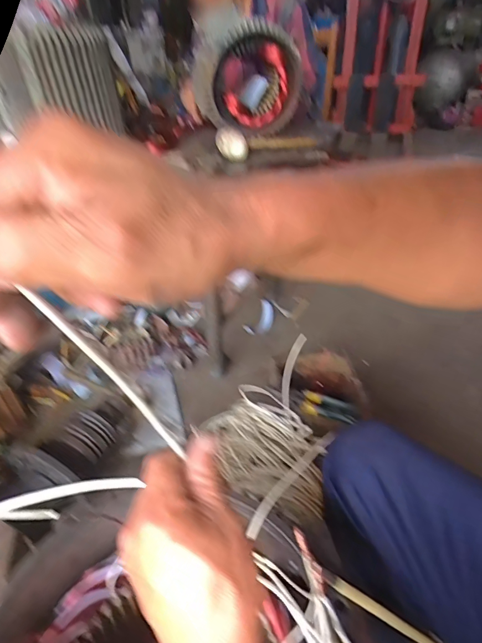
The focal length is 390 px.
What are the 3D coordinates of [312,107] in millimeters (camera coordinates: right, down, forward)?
(255, -758, 1396)

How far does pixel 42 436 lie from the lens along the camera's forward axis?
0.881 metres

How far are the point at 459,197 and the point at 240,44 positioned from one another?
3.208 ft

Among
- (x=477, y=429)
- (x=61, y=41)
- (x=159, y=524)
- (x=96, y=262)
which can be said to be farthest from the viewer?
(x=477, y=429)

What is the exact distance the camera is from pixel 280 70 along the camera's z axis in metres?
0.999

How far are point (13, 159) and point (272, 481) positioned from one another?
0.786 metres

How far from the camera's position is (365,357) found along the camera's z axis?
48.20 inches

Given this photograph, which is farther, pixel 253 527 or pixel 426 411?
pixel 426 411

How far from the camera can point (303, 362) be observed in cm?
99.2

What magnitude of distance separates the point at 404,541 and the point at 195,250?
0.441 metres

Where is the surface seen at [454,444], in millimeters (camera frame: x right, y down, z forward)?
(570, 328, 1052)

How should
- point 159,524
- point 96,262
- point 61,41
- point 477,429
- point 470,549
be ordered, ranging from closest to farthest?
point 96,262 → point 159,524 → point 470,549 → point 61,41 → point 477,429

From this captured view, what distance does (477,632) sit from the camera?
0.372 metres

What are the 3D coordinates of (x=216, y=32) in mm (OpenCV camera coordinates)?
(-57, -679, 925)

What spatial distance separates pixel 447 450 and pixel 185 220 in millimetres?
1144

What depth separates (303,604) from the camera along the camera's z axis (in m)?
0.394

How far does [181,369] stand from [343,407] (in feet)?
2.050

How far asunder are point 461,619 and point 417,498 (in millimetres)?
110

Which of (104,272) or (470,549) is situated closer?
(104,272)

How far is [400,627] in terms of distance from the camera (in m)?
0.390

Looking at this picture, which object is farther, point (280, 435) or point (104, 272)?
point (280, 435)

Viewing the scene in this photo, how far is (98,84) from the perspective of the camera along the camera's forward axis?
0.884m

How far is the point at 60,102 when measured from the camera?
0.841 meters
